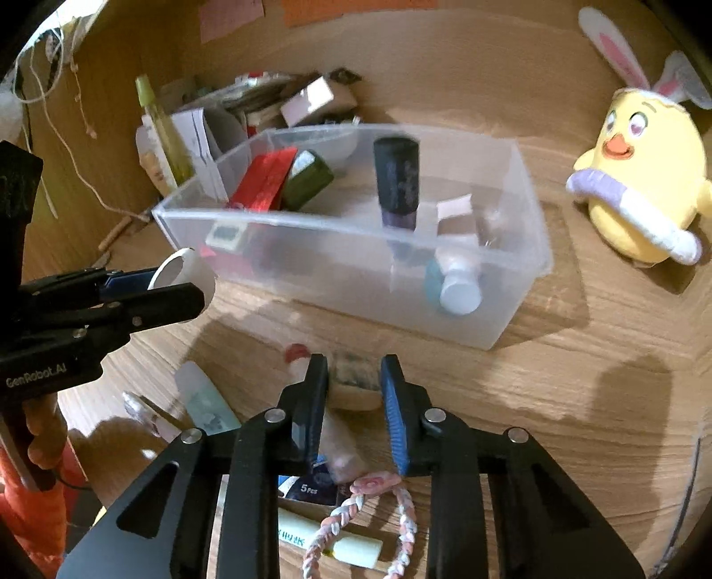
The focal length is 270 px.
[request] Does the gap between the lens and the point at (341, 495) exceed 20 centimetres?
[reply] Nope
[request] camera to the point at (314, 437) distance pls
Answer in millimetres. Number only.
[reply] 76
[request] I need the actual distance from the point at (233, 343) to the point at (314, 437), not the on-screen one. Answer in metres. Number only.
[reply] 0.122
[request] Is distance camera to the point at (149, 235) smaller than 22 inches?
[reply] Yep
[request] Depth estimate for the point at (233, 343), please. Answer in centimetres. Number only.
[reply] 17.6
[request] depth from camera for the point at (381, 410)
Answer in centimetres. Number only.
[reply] 13.4
